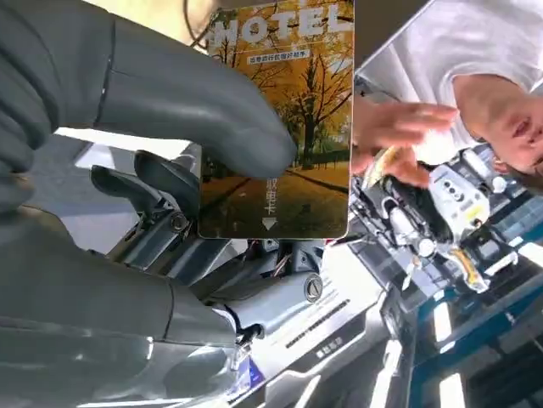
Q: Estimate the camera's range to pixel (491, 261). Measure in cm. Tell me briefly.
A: 182 centimeters.
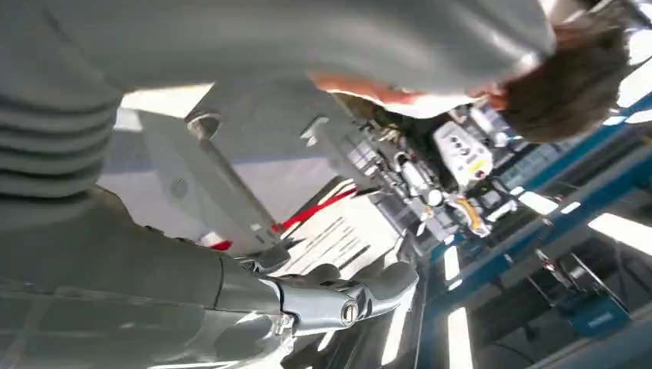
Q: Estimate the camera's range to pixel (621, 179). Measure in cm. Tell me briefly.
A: 323 centimeters.
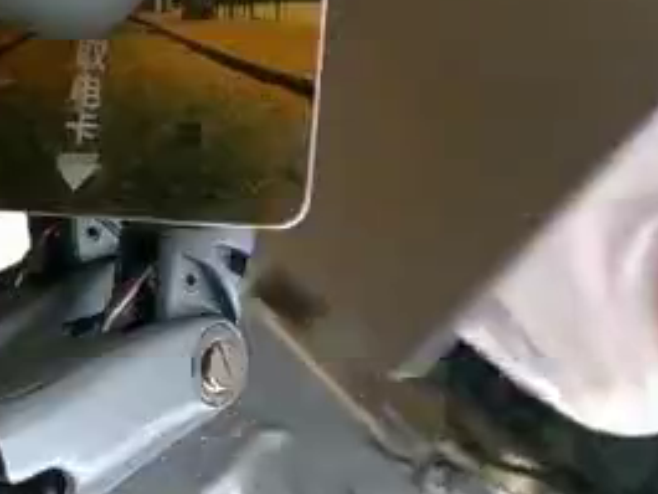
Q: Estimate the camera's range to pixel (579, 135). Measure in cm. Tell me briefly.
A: 34 centimeters.
